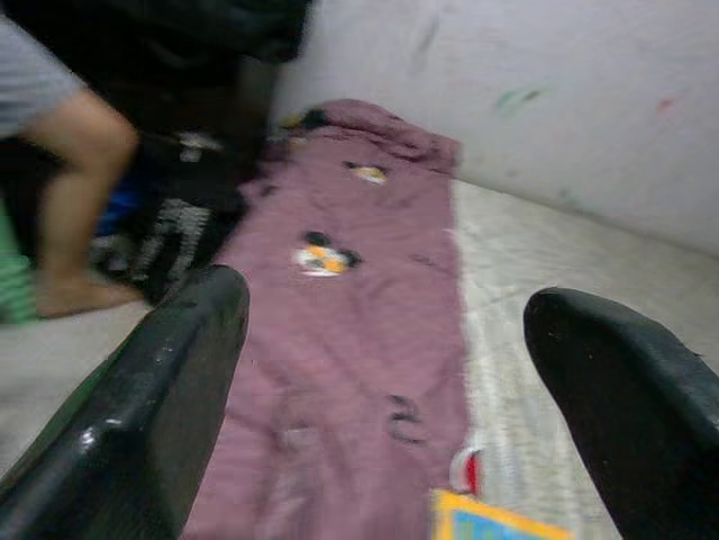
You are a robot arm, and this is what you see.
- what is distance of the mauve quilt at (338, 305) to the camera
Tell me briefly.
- Roughly 0.698 metres from the viewpoint.
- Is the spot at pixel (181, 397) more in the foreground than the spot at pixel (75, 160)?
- Yes
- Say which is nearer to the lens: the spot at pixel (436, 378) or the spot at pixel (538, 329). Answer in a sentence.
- The spot at pixel (538, 329) is nearer the lens.
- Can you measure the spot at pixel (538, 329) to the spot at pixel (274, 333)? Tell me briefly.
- Roughly 0.533 metres.
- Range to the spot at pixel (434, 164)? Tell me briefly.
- Maybe 1.323 metres.
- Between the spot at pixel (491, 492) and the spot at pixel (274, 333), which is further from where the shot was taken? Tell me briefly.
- The spot at pixel (274, 333), I'd say.
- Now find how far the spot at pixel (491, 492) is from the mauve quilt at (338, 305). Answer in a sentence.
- I get 0.326 metres.
